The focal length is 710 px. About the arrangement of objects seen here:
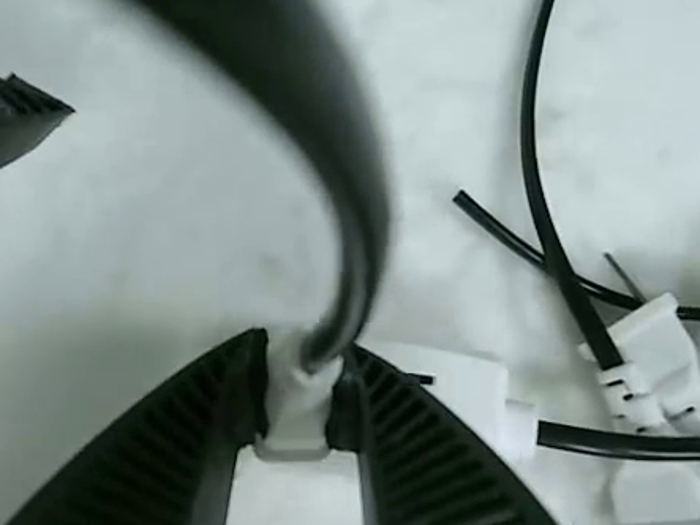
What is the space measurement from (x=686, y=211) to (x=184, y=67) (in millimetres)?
131

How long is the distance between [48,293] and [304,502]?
73mm

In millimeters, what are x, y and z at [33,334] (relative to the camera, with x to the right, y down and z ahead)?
(-69, 16, 154)

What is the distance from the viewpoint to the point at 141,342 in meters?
0.157

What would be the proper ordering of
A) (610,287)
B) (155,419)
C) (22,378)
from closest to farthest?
(155,419)
(22,378)
(610,287)

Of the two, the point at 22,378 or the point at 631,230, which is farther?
the point at 631,230

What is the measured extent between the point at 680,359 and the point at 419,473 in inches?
3.37

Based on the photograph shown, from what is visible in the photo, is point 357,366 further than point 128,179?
No

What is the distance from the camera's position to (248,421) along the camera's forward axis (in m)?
0.123

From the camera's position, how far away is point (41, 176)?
0.534 feet

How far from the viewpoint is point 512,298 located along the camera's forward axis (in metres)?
0.172

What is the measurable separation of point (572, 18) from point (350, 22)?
0.198 feet

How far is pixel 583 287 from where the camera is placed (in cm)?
16.4

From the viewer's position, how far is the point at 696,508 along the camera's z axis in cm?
14.6

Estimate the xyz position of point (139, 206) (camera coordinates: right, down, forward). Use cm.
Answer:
(-4.9, -1.3, 16.4)

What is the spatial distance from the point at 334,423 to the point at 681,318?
0.313 ft

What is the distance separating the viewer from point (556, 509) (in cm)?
16.0

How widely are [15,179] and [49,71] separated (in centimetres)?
2.8

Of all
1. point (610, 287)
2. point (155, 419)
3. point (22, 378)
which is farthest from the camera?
point (610, 287)

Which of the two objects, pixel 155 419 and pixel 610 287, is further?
pixel 610 287

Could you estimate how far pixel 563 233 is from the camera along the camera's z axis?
17.7 centimetres

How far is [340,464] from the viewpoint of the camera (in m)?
0.157

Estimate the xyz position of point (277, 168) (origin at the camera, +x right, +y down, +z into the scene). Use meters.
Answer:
(-0.018, -0.023, 0.172)
